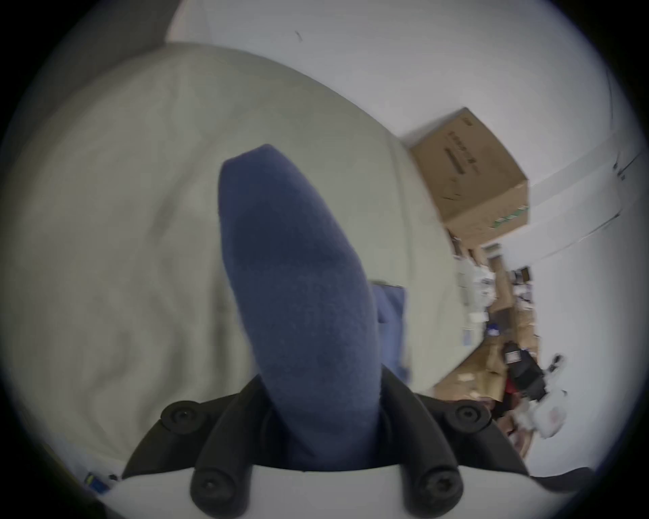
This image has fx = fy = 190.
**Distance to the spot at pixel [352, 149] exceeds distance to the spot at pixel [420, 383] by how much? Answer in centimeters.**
The spot at pixel [352, 149] sits 12.1cm further back.

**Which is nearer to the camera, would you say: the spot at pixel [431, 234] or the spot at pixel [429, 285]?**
Going with the spot at pixel [429, 285].

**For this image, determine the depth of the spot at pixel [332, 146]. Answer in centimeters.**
About 43.1cm.

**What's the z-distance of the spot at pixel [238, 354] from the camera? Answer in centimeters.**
Close to 17.3cm.

